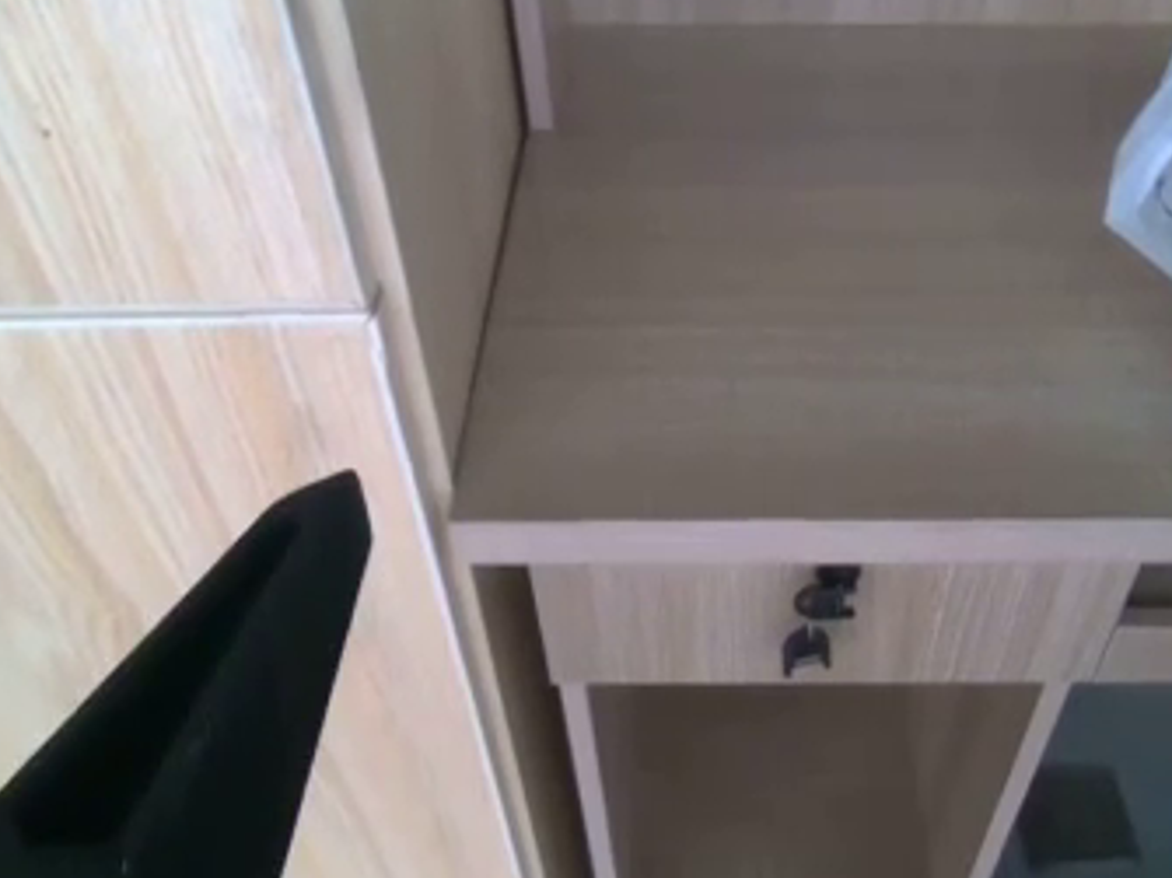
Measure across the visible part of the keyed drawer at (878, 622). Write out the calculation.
Real span ≈ 29.1 cm
Edges: (544, 627), (1111, 620)
Span in the image = sqrt((1111 - 544)^2 + (627 - 620)^2) = 567 px
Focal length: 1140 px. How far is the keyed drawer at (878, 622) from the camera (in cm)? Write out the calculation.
Depth = focal length * real span / span in the image = 1140 * 29.1 / 567 = 58.5 cm
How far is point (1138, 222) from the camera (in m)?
0.569
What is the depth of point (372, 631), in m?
0.556
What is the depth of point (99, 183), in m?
0.372
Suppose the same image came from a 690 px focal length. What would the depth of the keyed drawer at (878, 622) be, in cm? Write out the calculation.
Depth = focal length * real span / span in the image = 690 * 29.1 / 567 = 35.4 cm
